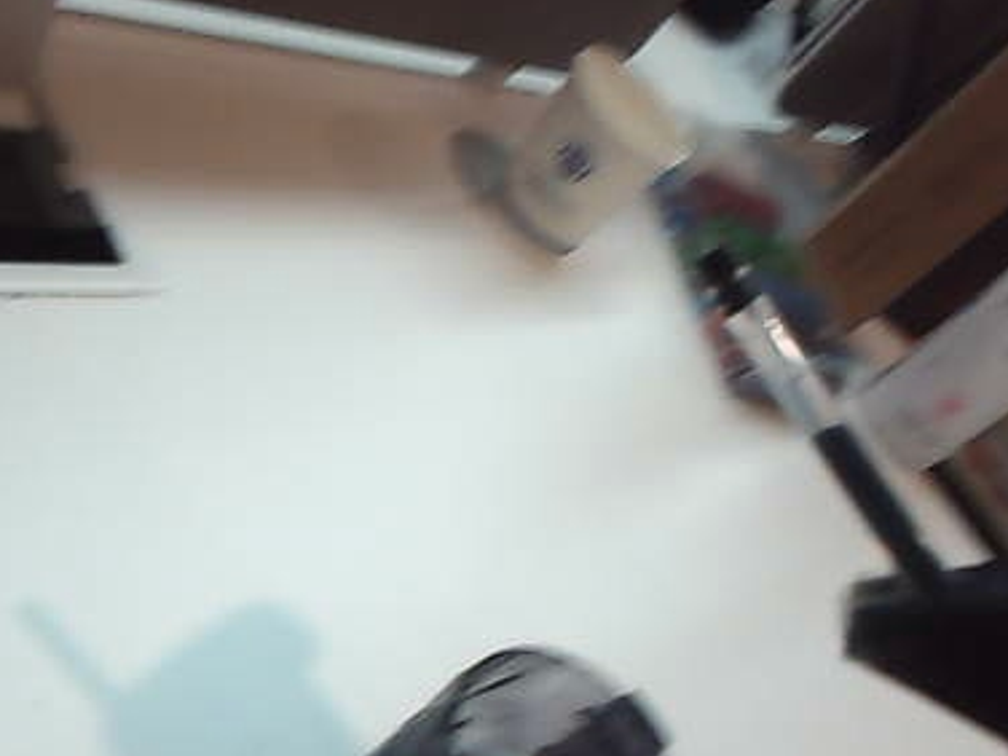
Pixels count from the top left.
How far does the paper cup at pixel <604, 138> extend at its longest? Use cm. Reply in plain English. About 9.3 cm, I think.
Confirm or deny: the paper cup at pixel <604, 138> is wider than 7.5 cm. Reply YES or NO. NO.
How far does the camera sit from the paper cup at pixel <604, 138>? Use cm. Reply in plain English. That's 58.7 cm.
